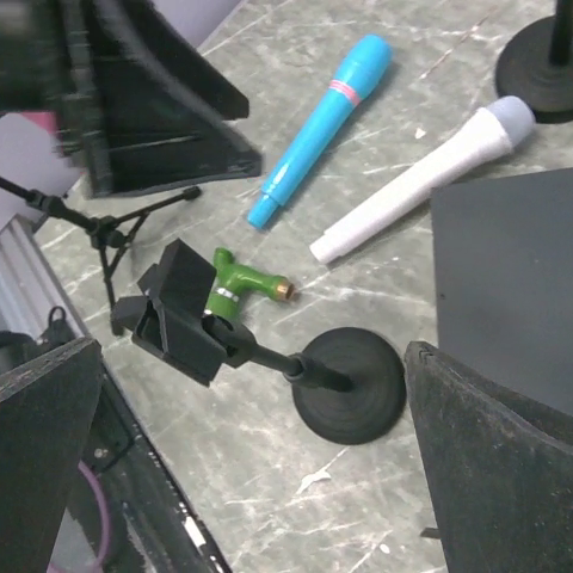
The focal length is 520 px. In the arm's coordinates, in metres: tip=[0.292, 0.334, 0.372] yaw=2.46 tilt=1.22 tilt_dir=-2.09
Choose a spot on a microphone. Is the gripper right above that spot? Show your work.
Microphone: pixel (491, 134)
Spot straight below the gripper: (434, 419)
Offset right in the image ≈ 0.080 m
Offset up in the image ≈ 0.238 m
Image right, in the arm's axes = (cos(yaw), sin(yaw)) = (cos(2.46), sin(2.46)) = (-0.777, 0.630)
Image up, in the arm's axes = (-sin(yaw), cos(yaw)) = (-0.630, -0.777)
Move = offset right × image right + offset up × image up = 0.080 × (-0.777, 0.630) + 0.238 × (-0.630, -0.777) = (-0.212, -0.135) m
New position = tip + move = (0.292, 0.334) + (-0.212, -0.135) = (0.080, 0.199) m
Length of the move = √((-0.212)² + (-0.135)²) = 0.251 m
Lined up (within 0.02 m)? 0.251 ≥ 0.02, so no
